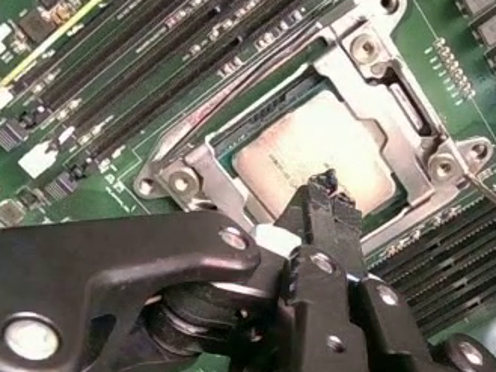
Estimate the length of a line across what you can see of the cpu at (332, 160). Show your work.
Real size ≈ 4.2 cm
Edges: (267, 208), (375, 129)
Apparent size = sqrt((375 - 267)^2 + (208 - 129)^2) = 134 px
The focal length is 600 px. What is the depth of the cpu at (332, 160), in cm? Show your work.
Distance from the camera = focal length * real size / apparent size = 600 * 4.2 / 134 = 18.8 cm
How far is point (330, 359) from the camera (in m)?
0.090
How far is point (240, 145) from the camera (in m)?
0.189
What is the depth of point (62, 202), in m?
0.201
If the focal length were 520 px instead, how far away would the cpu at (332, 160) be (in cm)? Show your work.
Distance from the camera = focal length * real size / apparent size = 520 * 4.2 / 134 = 16.3 cm
